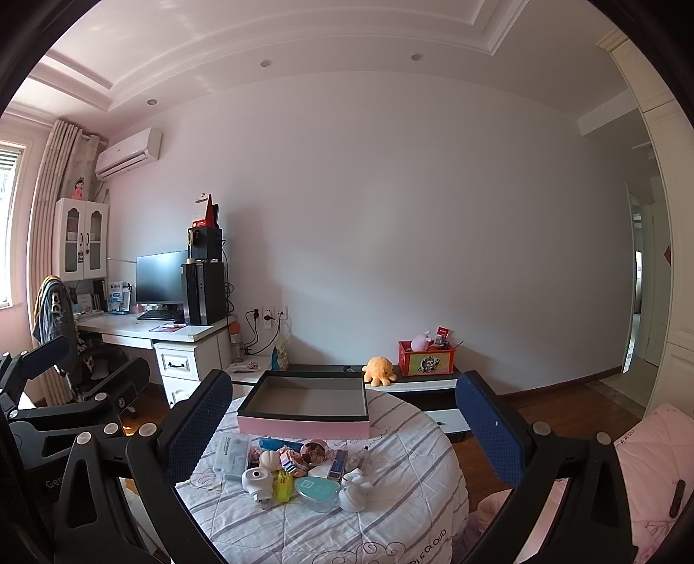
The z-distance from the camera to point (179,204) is 1.65 meters.
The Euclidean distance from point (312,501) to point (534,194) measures 2.24 meters.
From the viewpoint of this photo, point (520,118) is 1.48 meters away.
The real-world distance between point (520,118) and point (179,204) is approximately 2.82 meters.
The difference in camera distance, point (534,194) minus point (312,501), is 1.25 meters.
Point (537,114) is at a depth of 1.46 meters.
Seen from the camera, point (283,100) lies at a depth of 1.56 meters.
